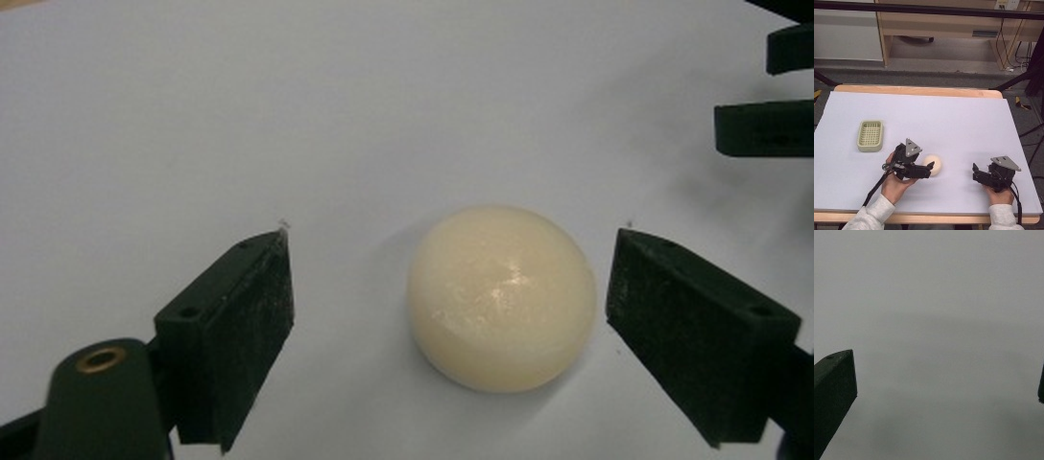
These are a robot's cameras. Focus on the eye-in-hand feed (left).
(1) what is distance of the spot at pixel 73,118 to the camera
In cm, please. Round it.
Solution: 22 centimeters
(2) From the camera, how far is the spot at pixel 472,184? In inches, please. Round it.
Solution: 8 inches
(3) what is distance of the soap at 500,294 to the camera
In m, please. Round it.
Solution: 0.14 meters
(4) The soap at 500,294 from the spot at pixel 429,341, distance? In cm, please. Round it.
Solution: 3 centimeters
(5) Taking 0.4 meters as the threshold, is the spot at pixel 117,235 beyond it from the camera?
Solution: Nope
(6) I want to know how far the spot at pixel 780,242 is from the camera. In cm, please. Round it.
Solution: 20 centimeters
